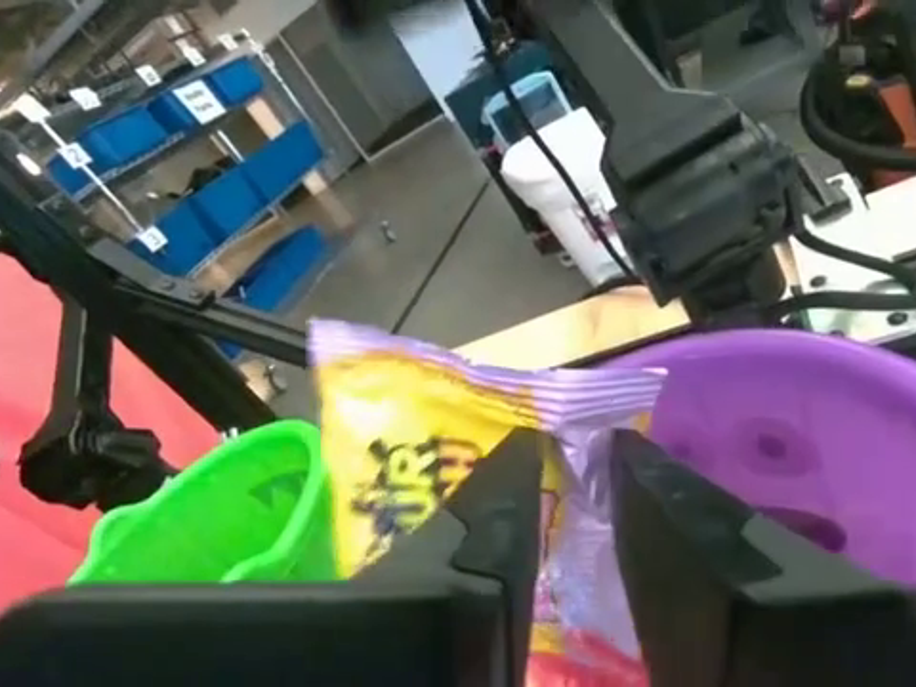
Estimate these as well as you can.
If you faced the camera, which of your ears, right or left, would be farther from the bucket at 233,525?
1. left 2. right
1. left
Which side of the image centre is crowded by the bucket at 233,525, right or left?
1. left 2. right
1. left
